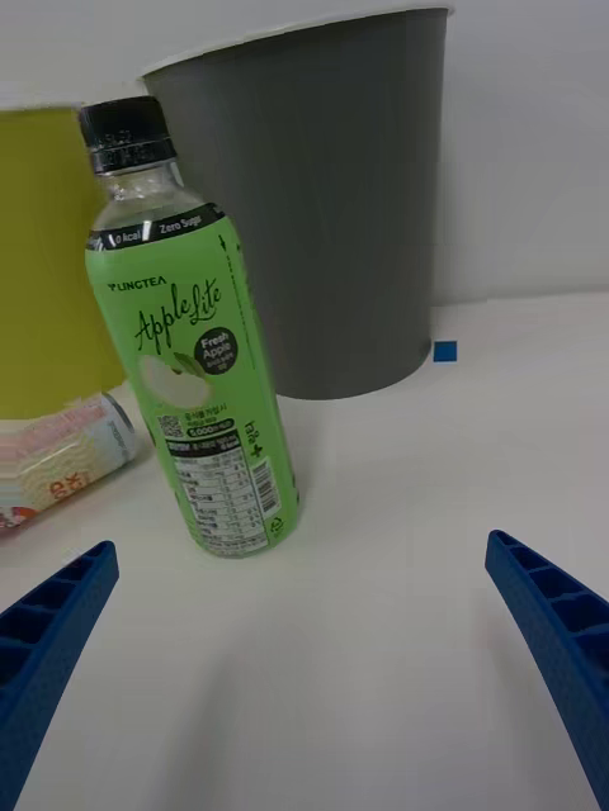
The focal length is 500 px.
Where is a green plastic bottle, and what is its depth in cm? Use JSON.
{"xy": [190, 350], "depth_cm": 19.5}
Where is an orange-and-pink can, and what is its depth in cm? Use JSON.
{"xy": [57, 460], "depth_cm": 30.5}
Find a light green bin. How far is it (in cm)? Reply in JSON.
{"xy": [45, 260], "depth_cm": 38.9}
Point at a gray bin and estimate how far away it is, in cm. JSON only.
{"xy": [325, 203], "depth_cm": 29.4}
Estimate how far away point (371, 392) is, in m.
0.378
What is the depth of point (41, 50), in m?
0.450
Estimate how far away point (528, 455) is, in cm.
28.8
